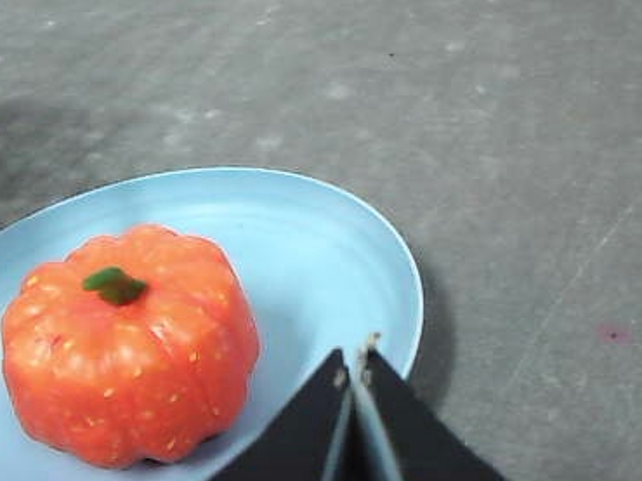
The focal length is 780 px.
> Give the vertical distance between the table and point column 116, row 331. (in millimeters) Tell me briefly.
Point column 116, row 331 is 58 mm above the table.
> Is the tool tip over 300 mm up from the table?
No.
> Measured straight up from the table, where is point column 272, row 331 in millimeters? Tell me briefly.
Relative to the table, the height of point column 272, row 331 is 0 mm.
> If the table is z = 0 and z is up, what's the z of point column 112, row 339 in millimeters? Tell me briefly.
Relative to the table, the height of point column 112, row 339 is 57 mm.
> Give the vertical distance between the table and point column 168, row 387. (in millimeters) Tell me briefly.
Measured up from the table, point column 168, row 387 is at 44 mm.
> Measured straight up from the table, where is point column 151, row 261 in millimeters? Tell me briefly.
Point column 151, row 261 is 59 mm above the table.
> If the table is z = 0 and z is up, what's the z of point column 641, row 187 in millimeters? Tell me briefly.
Relative to the table, the height of point column 641, row 187 is 0 mm.
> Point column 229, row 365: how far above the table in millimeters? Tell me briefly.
Point column 229, row 365 is 36 mm above the table.
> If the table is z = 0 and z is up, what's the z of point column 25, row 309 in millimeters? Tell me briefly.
Relative to the table, the height of point column 25, row 309 is 58 mm.
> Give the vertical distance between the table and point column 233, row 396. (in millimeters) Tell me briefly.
Measured up from the table, point column 233, row 396 is at 25 mm.
